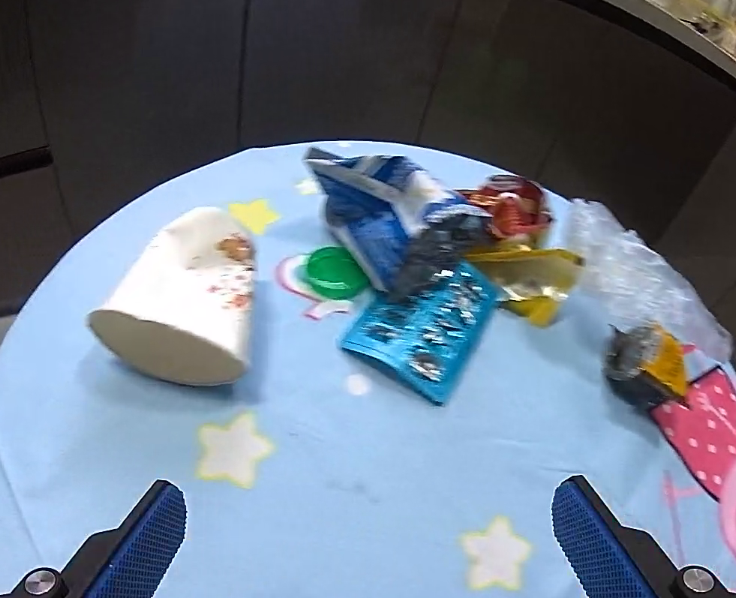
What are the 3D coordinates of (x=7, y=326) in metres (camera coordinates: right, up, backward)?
(-0.826, -0.029, -0.819)

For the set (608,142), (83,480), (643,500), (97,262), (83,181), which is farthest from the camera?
(608,142)

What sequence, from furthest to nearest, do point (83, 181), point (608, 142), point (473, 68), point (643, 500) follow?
1. point (608, 142)
2. point (473, 68)
3. point (83, 181)
4. point (643, 500)

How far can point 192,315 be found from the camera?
0.197 m

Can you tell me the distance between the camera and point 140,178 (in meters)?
0.737

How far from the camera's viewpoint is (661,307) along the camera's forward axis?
253mm

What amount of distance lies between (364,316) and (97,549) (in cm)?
20.5

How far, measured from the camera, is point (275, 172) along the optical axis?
13.79 inches

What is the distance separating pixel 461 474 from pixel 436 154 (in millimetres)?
300

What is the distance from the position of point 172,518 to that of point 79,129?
0.755m

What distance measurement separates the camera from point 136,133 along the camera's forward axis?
2.193ft

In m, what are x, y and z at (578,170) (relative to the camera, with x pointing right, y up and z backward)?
(0.519, 0.335, -1.041)

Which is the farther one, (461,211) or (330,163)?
(330,163)

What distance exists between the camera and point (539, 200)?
30.9 centimetres

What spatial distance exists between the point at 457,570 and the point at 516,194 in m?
0.262

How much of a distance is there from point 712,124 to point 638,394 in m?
1.244

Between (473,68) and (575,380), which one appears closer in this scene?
(575,380)

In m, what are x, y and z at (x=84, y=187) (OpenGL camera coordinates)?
(-0.504, 0.216, -0.700)

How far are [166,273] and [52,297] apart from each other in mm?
103

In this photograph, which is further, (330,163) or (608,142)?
(608,142)

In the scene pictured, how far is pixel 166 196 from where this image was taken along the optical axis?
12.36 inches

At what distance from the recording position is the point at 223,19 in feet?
1.891

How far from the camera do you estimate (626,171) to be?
1.081 meters
